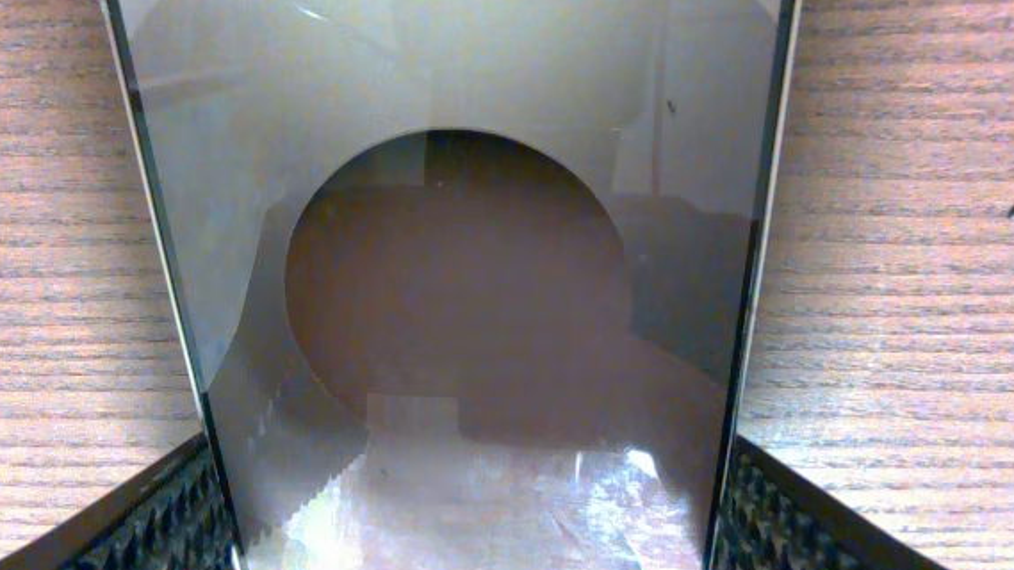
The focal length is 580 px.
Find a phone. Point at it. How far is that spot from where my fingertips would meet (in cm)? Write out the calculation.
Where the fingertips would meet: at (479, 467), depth ~ 9.5 cm
Phone: at (458, 122), depth ~ 6.8 cm
Forward = object depth - fingertip depth = 6.8 - 9.5 = -2.7 cm
Right of the fingertips ~ -0.2 cm
Down from the fingertips ~ -5.0 cm
Distance = sqrt(forward**2 + right**2 + down**2) = sqrt((-2.7)**2 + (-0.2)**2 + (-5.0)**2) = 5.7 cm
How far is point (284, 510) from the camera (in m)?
0.089
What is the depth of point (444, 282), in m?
0.076
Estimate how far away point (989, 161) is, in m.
0.078
